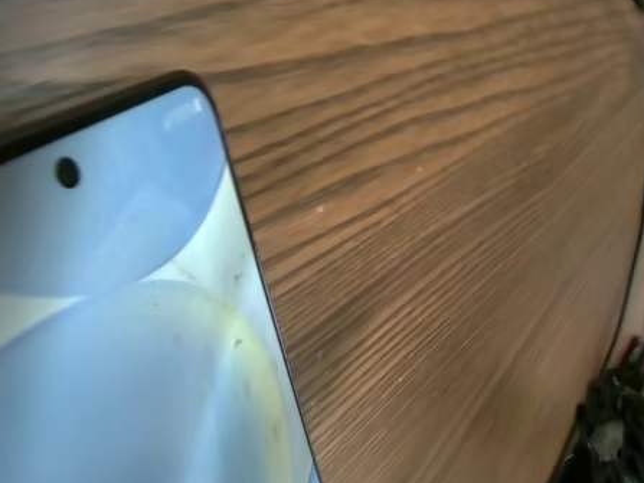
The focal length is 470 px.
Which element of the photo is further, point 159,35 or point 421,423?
point 421,423

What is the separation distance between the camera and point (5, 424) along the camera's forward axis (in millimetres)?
71

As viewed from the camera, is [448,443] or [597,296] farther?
[597,296]

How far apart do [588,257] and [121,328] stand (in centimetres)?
29.0

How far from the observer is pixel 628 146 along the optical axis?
0.959 ft

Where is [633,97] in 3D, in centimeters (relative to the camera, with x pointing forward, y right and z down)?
(27.6, 19.7, -9.1)

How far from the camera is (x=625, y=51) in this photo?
248 millimetres

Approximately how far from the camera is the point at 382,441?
16.2cm

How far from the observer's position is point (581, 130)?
0.742ft

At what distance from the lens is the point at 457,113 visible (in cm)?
14.8

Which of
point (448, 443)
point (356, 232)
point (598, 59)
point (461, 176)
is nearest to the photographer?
point (356, 232)

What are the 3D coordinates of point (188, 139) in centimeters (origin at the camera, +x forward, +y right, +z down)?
(8.5, -2.3, -1.8)

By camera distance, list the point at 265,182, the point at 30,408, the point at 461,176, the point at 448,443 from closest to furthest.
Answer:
the point at 30,408 < the point at 265,182 < the point at 461,176 < the point at 448,443

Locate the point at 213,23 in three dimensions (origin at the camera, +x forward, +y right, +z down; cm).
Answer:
(8.8, -2.0, -4.0)

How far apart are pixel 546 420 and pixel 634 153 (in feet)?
0.643

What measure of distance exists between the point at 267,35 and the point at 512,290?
0.166 m

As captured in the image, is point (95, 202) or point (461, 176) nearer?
point (95, 202)

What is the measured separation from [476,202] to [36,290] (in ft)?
0.460

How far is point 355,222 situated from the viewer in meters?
0.127

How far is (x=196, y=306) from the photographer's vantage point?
9.3cm

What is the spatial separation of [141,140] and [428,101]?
87 millimetres

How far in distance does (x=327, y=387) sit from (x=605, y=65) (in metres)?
0.222

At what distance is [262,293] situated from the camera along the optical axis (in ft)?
0.350
